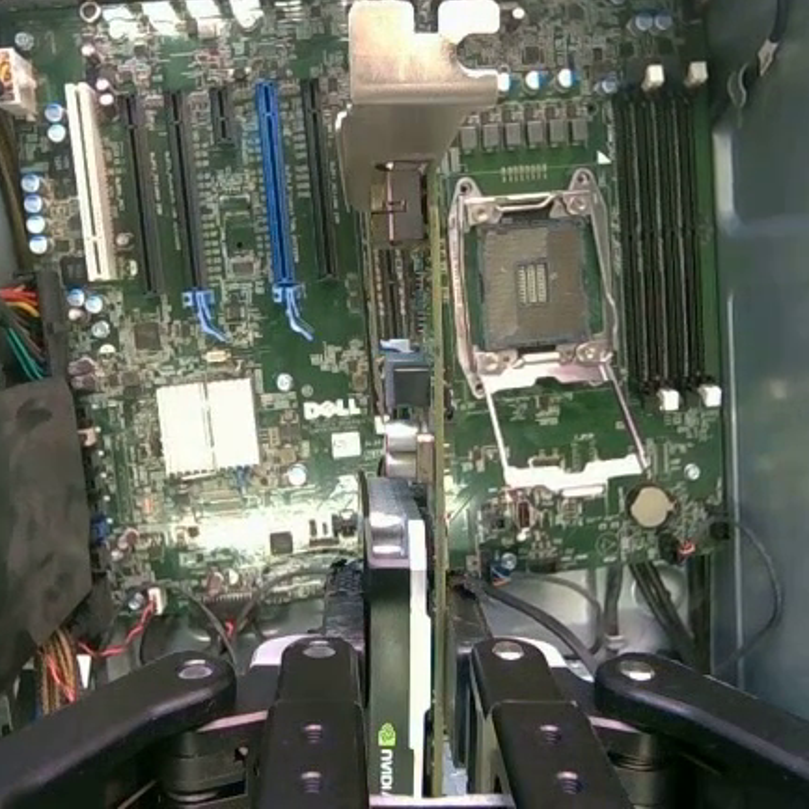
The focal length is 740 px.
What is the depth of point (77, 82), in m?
0.329
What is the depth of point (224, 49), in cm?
33.1
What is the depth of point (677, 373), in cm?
35.2
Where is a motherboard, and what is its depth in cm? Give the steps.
Position in the image: (258, 362)
Edges: (65, 303), (712, 235)
Apparent size = √((712 - 65)² + (303 - 235)²) = 651 px
Real size ≈ 30.4 cm
Depth = focal length · real size / apparent size = 740 · 30.4 / 651 = 34.6 cm
